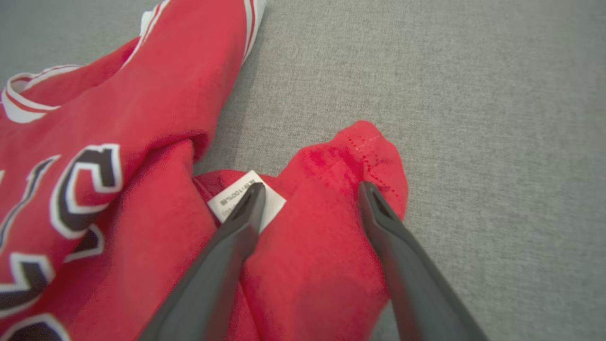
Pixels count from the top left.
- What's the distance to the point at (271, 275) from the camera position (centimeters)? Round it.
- 9 centimeters
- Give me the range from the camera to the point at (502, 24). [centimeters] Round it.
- 15 centimeters
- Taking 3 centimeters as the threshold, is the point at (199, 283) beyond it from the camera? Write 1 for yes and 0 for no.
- 1
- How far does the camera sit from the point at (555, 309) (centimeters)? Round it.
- 9 centimeters
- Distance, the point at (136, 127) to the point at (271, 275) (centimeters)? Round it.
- 8 centimeters
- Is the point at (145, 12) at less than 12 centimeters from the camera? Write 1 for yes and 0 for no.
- 0
